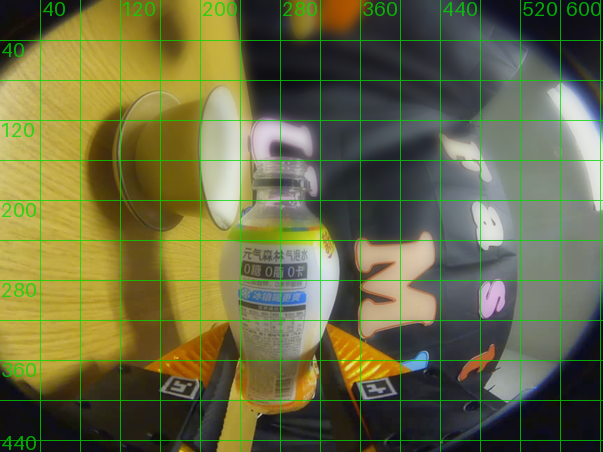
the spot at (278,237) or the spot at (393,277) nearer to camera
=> The spot at (278,237).
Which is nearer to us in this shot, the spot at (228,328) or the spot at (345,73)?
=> The spot at (228,328).
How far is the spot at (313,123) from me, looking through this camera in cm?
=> 85.6 centimeters.
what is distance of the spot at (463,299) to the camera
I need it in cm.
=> 71.8 centimeters.
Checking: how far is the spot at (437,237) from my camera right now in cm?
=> 79.2 centimeters.
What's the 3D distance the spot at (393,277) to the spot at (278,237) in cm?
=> 73.4 centimeters.
